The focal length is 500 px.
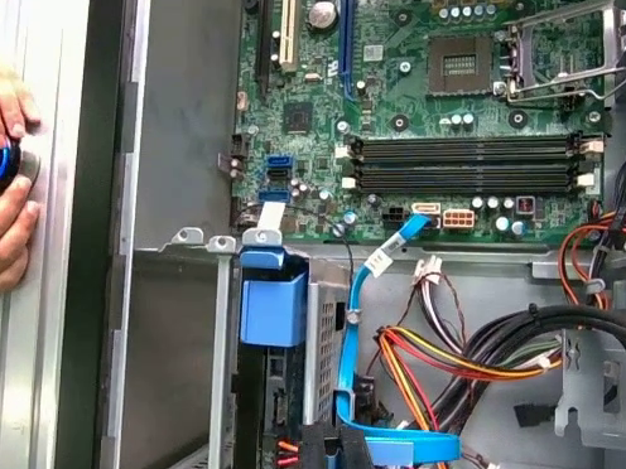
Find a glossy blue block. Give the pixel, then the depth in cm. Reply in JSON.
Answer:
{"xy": [274, 300], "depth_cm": 20.3}

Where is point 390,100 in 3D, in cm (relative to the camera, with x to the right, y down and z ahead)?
(5.3, -9.1, 34.5)

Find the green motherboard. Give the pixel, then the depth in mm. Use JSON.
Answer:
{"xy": [454, 72], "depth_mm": 337}

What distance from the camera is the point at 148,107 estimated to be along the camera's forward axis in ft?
0.883

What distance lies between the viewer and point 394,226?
1.097 ft

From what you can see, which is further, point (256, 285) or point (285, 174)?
point (285, 174)

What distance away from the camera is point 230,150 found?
14.32 inches

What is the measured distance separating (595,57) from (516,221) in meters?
0.113

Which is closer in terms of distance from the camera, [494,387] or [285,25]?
[494,387]

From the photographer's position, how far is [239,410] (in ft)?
0.673

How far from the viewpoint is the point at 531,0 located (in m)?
0.330

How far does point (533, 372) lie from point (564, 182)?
0.396 feet

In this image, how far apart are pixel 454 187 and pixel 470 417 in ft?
0.496

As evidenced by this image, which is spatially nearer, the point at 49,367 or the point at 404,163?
the point at 404,163

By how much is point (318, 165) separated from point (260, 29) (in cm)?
10.9

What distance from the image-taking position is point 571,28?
0.322 metres

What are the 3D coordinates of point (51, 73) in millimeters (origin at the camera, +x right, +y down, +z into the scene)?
(-233, -143, 441)

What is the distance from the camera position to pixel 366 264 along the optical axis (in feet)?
0.940

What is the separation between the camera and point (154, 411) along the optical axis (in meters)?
0.264
